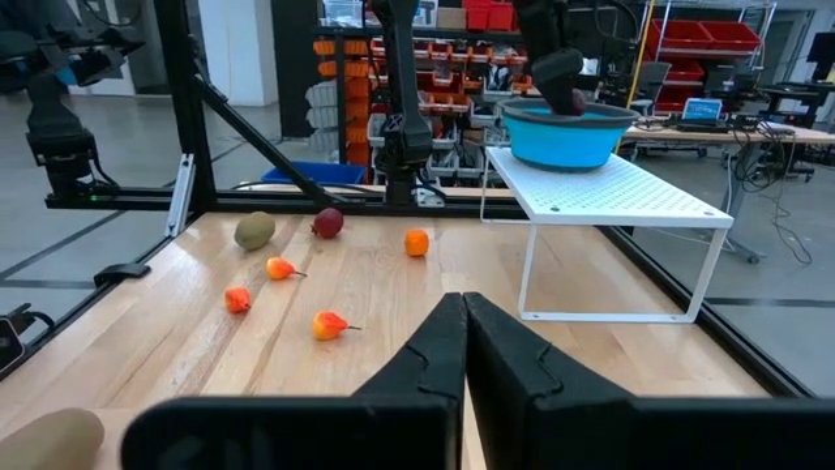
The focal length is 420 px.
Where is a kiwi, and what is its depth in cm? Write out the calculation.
Pixel: (256, 226)
Opposite edges: (242, 247), (265, 214)
Apparent size = sqrt((265 - 242)^2 + (247 - 214)^2) = 40 px
True size ≈ 6.3 cm
Distance from the camera = focal length * true size / apparent size = 420 * 6.3 / 40 = 66.2 cm
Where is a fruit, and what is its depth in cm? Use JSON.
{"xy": [329, 221], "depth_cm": 67.5}
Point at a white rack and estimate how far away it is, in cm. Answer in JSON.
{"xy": [616, 195], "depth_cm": 50.6}
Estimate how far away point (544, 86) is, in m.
0.52
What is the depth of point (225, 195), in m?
0.80
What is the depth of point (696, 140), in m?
2.24
